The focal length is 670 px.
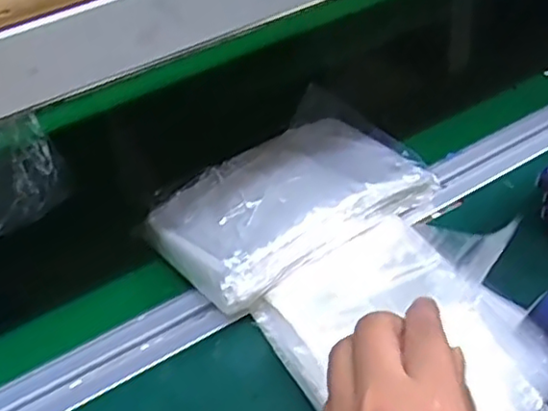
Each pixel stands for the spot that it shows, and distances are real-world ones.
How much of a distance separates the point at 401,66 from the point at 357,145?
64.9 centimetres

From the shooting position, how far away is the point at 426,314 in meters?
0.293

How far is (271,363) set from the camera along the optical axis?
409mm

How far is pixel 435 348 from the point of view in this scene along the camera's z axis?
10.58 inches

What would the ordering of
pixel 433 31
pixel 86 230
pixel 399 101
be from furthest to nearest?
pixel 399 101 > pixel 433 31 > pixel 86 230

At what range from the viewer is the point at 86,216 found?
2.700ft

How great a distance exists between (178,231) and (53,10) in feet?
0.600

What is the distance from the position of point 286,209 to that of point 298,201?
1.1 cm

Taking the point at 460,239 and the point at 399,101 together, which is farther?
the point at 399,101

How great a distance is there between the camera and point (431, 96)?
3.882 feet

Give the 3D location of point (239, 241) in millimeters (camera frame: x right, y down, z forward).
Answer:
(-22, 23, 430)

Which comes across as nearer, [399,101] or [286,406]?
[286,406]

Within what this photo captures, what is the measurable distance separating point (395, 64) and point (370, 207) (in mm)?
697

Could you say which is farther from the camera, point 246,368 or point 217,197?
point 217,197

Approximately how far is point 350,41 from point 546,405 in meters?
0.784

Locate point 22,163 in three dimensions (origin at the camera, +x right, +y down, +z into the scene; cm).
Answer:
(-15.5, -2.6, 41.6)

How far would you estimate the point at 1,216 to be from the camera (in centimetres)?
42.1

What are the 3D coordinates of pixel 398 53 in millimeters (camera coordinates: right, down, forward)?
(204, -248, 1086)

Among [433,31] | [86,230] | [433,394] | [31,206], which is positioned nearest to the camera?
[433,394]

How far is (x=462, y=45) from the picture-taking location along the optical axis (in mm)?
1050

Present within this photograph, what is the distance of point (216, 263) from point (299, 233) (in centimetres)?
5.9

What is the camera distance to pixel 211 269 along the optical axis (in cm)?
42.3

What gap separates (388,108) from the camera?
121.0cm
